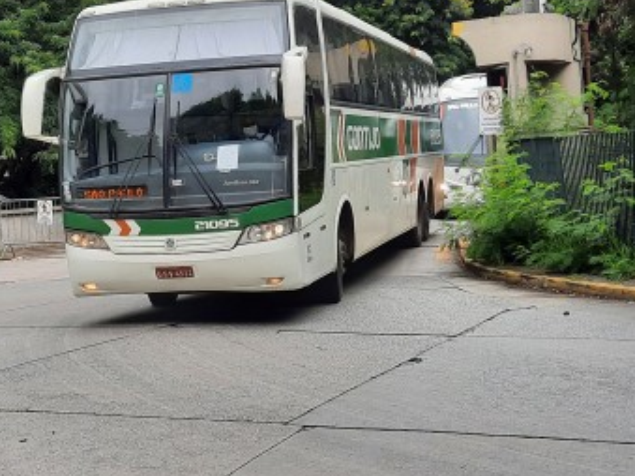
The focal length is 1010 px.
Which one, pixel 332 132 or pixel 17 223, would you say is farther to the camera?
pixel 17 223

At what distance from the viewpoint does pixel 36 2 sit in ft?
91.3

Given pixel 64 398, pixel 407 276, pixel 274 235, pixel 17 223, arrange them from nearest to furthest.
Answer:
pixel 64 398, pixel 274 235, pixel 407 276, pixel 17 223

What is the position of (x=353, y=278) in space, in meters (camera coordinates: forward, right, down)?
(15.12, 0.52, 0.59)

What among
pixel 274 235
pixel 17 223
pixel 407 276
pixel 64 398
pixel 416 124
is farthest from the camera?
pixel 17 223

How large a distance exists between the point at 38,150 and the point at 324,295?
66.6ft

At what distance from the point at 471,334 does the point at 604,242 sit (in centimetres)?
439

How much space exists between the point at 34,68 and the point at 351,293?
15.7 meters

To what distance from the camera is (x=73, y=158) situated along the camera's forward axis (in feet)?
35.3

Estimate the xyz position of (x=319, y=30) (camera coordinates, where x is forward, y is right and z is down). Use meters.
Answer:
(11.97, 0.02, -2.48)

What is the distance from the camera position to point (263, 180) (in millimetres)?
10478

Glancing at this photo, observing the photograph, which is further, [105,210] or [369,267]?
[369,267]

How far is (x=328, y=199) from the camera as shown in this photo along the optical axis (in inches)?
464

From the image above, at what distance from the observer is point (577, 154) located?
14.3 meters

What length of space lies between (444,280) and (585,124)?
370cm

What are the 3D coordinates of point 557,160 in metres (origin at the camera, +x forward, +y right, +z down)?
(14.73, 3.45, -1.13)

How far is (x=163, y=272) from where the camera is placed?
10487 mm

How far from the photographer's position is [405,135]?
57.6 feet

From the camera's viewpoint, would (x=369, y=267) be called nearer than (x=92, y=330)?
No

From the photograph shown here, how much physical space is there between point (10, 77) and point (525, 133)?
16.3 meters

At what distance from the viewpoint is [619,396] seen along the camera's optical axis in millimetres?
7105

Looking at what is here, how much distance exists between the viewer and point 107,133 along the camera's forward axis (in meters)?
10.7

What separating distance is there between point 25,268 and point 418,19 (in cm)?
2244
